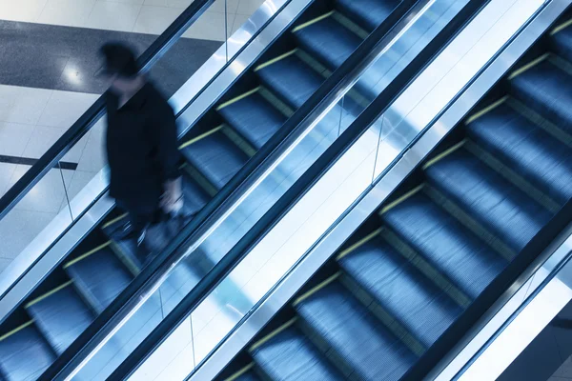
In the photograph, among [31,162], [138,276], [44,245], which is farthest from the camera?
[31,162]

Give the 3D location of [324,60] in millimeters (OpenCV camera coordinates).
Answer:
(288, -970, 5133)

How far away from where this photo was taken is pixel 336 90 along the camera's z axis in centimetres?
380

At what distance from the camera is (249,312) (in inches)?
156

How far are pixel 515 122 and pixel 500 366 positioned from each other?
5.31 ft

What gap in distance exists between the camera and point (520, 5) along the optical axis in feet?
13.5

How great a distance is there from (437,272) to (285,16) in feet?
8.14

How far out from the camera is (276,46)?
5.41 meters

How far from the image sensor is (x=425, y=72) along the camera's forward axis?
12.7 ft

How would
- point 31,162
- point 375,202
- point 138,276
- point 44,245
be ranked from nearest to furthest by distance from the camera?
point 138,276 → point 375,202 → point 44,245 → point 31,162

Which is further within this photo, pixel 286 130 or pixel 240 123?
pixel 240 123

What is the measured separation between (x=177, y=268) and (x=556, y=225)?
1821 mm

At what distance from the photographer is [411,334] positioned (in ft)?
12.5

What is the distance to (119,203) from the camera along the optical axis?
13.5 ft

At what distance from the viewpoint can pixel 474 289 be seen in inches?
146

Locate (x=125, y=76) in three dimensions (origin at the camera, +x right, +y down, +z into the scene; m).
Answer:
(-0.79, -0.56, 3.37)

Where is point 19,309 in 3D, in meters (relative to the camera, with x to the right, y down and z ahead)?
(-1.88, 0.84, 4.86)

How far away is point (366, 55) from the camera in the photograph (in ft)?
12.7

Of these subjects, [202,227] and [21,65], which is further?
[21,65]

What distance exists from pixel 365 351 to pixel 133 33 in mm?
5089

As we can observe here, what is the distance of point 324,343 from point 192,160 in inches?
69.2

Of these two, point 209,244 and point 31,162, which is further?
point 31,162

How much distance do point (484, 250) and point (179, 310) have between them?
5.78 ft
